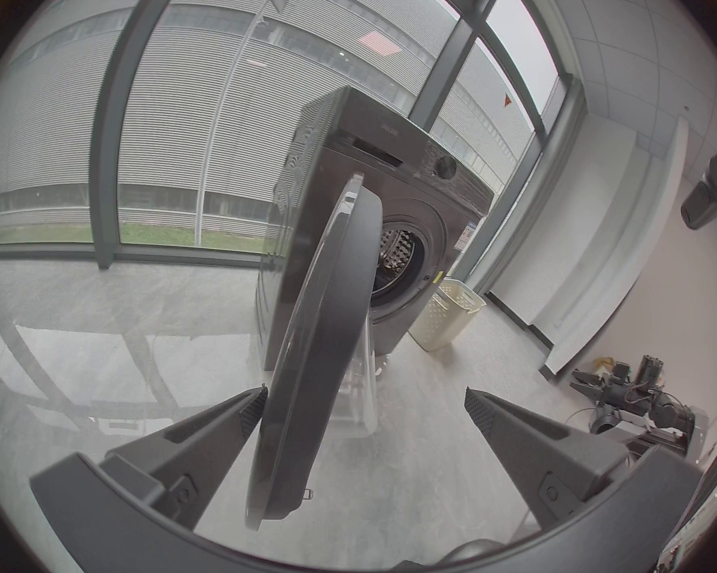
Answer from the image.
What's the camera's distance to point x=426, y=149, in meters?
Maybe 0.401 m.

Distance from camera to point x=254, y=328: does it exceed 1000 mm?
no

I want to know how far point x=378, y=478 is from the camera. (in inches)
Roughly 20.1 in.

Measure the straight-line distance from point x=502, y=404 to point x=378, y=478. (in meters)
Looks like 0.708 m.

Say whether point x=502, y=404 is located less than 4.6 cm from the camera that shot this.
no

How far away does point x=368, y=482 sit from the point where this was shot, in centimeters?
Depth: 49.3 cm.

